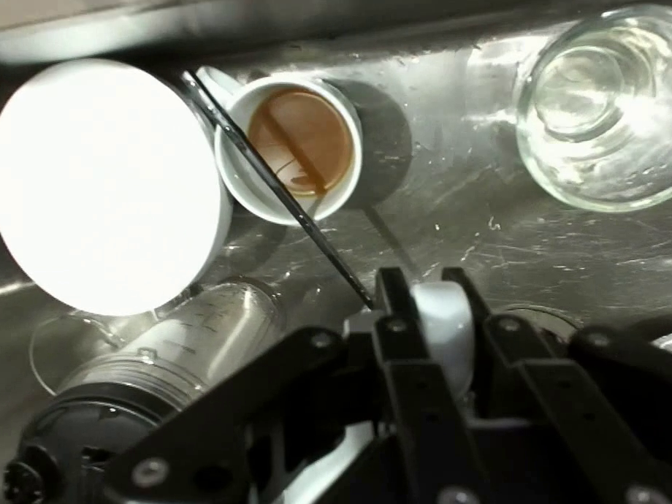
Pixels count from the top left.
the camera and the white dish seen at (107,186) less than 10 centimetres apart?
no
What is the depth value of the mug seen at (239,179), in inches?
about 13.1 inches
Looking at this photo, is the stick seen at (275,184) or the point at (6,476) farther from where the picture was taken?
the stick seen at (275,184)
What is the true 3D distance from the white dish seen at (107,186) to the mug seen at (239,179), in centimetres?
about 8.4 centimetres
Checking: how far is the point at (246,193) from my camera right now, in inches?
about 13.1 inches
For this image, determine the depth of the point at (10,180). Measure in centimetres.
about 34.6 centimetres
